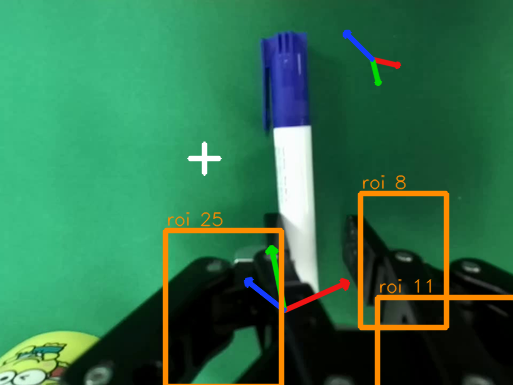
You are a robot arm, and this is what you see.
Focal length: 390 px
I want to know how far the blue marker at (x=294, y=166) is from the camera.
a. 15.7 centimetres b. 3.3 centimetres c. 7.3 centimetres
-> a.
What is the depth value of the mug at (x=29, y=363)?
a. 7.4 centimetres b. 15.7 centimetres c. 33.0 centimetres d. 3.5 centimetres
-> b.
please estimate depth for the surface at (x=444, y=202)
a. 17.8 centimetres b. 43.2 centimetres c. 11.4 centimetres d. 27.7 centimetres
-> a.
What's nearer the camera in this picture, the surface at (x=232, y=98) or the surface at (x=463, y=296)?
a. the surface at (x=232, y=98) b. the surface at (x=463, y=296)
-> b.
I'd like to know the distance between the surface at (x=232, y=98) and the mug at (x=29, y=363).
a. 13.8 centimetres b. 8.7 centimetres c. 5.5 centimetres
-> a.
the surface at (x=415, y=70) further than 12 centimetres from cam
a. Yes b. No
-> a.
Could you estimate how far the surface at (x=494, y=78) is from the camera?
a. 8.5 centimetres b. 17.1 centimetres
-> b.
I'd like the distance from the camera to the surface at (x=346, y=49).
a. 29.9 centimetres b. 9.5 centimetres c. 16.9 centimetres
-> c.
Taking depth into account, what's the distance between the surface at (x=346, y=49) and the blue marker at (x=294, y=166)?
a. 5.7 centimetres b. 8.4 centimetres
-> a.
